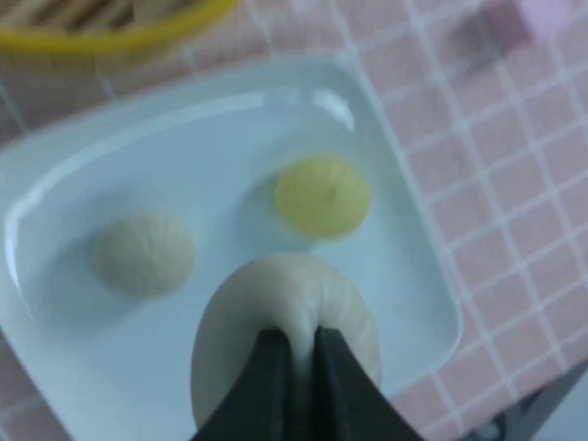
Of the spot at x=404, y=278 and the spot at x=136, y=38, the one with the larger depth is the spot at x=404, y=278.
The estimated distance from the spot at x=404, y=278 to the spot at x=197, y=191 is 0.14 meters.
In terms of distance to the camera, between the spot at x=416, y=155 and the spot at x=13, y=96 the larger belongs to the spot at x=416, y=155.
Taking the spot at x=146, y=229 as the reference, the spot at x=197, y=191 is farther away by 0.04 meters.
